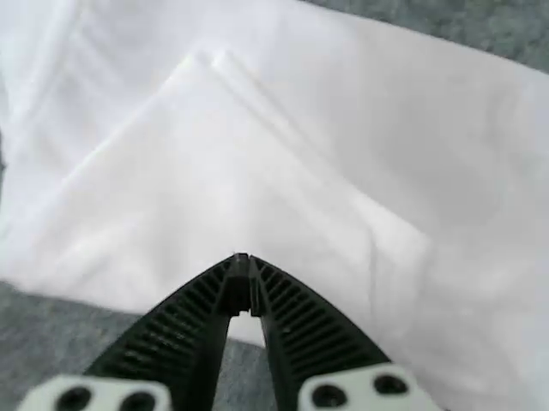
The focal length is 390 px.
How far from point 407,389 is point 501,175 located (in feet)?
0.426

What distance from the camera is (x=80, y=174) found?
150 millimetres

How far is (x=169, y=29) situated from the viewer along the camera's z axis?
15.0cm

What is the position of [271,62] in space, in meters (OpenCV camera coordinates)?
(0.002, -0.055, 0.155)

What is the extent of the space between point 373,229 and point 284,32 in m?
0.088

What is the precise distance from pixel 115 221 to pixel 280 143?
0.237ft

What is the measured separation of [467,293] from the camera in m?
0.170

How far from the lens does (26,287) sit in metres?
0.149

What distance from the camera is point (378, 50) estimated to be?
0.525 feet

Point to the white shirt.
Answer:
(344, 129)

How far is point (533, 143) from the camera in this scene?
0.559ft

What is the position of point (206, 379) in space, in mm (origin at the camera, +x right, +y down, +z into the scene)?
(-14, 42, 91)

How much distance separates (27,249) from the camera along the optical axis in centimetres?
14.9

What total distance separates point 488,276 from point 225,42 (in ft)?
0.488

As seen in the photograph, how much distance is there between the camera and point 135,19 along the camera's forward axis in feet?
0.488
